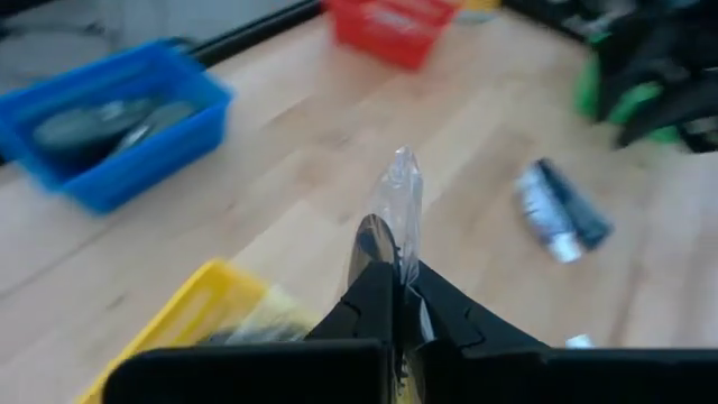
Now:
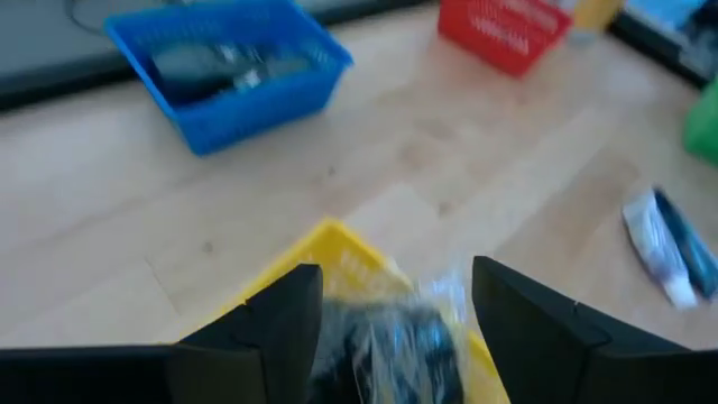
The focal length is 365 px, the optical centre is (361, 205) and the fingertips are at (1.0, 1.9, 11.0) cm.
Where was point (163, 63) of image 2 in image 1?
[41, 138]
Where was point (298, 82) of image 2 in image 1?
[181, 130]
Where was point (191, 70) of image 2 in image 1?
[70, 139]
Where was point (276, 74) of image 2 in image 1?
[158, 126]
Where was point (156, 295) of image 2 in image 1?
[66, 361]
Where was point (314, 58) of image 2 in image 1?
[199, 100]
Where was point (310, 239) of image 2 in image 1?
[186, 288]
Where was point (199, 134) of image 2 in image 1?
[92, 198]
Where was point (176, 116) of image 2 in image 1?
[63, 186]
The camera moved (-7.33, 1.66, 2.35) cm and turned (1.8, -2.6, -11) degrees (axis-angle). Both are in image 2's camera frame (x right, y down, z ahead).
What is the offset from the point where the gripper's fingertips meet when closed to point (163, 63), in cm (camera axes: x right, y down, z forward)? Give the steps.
Same point in image 1: (41, 138)
Lens distortion: small
Without the rotation = (41, 138) rotated by (-1.8, 2.6, 11) degrees = (88, 96)
Disparity in x = 88 - 163 = -75 px
Pixels from centre = 88 - 361 = -273 px
Depth = (focal length × move right - pixels from centre × move ahead) / disparity = (365 × (-7.33) - (-273) × 2.35) / (-75) = (-2675.45 - (-641.55)) / (-75) = -2033.9 / (-75) = 27.1 cm
Right of the camera ≈ -14.9 cm
Down from the camera ≈ -10.7 cm
From the fingertips = (right, down, depth) - fingertips = (-14.9, -10.7, 27.1) - (1.0, 1.9, 11.0) = (-15.9, -12.6, 16.1) cm
Between the fingers? no
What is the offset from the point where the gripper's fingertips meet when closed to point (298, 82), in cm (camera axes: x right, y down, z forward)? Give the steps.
Same point in image 1: (181, 130)
Lens distortion: small
Without the rotation = (181, 130) rotated by (-1.8, 2.6, 11) degrees = (218, 113)
Disparity in x = 218 - 298 = -80 px
Pixels from centre = 218 - 361 = -143 px
Depth = (focal length × move right - pixels from centre × move ahead) / disparity = (365 × (-7.33) - (-143) × 2.35) / (-80) = (-2675.45 - (-336.05)) / (-80) = -2339.4 / (-80) = 29.2 cm
Right of the camera = (x - centre x) × depth / focal length = (298 - 361) × 29.2 / 365 = -5.0 cm
Down from the camera = (y - centre y) × depth / focal length = (82 - 205) × 29.2 / 365 = -9.8 cm
From the fingertips = (right, down, depth) - fingertips = (-5.0, -9.8, 29.2) - (1.0, 1.9, 11.0) = (-6.0, -11.7, 18.2) cm
Between the fingers? no
